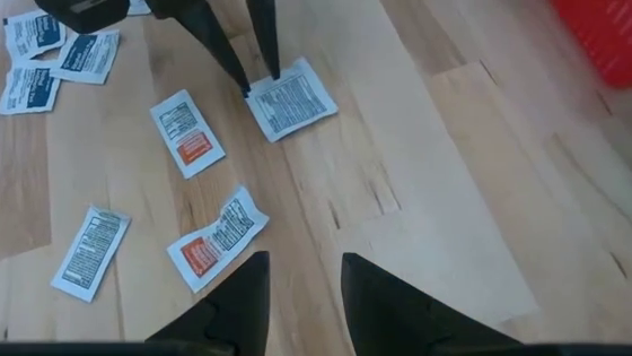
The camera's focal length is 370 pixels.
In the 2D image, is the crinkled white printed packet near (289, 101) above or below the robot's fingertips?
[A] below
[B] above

[B] above

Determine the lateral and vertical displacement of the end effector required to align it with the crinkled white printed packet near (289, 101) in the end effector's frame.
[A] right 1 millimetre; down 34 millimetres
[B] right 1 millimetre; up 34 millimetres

[B] right 1 millimetre; up 34 millimetres

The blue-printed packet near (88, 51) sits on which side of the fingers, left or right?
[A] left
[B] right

[A] left

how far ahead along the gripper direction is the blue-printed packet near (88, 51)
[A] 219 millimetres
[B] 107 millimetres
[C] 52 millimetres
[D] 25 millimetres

[A] 219 millimetres

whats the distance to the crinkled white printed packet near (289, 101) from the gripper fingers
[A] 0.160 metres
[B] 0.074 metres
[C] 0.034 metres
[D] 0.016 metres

[A] 0.160 metres

